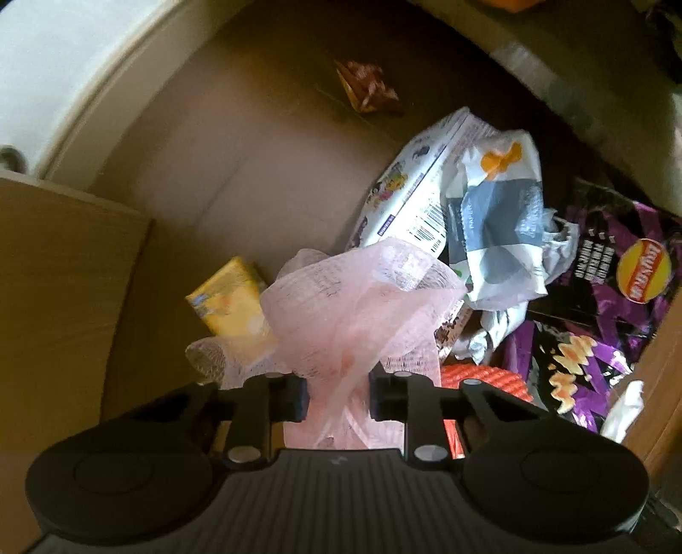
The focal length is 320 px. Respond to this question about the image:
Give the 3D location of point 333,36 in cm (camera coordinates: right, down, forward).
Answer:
(-0.3, -21.4, 21.4)

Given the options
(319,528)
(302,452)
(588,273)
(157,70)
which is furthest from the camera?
(157,70)

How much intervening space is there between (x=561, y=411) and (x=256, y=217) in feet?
0.918

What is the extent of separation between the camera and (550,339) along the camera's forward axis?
211 millimetres

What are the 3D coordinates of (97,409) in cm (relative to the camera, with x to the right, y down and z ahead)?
(-24.3, 12.7, 23.8)

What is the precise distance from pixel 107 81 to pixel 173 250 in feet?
0.560

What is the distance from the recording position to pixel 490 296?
0.170 meters

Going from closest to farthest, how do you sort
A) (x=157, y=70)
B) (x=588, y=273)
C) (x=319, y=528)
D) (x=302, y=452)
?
(x=319, y=528)
(x=302, y=452)
(x=588, y=273)
(x=157, y=70)

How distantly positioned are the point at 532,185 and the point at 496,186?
0.074 ft

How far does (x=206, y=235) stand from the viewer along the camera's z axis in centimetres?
22.8

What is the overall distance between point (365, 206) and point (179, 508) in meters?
0.209

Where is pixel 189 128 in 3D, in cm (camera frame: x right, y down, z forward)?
(-12.1, -12.9, 22.0)

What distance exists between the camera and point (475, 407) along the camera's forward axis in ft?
0.245

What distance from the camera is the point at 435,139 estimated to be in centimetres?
18.2

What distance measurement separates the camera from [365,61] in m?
0.217

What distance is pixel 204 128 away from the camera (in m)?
0.221

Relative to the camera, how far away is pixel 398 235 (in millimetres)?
183

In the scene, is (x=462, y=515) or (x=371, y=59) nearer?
(x=462, y=515)

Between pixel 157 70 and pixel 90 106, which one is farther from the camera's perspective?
pixel 157 70

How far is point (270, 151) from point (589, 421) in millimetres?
333

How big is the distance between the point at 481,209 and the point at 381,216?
0.195ft

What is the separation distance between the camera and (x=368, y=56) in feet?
0.710

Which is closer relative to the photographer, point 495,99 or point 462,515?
point 462,515
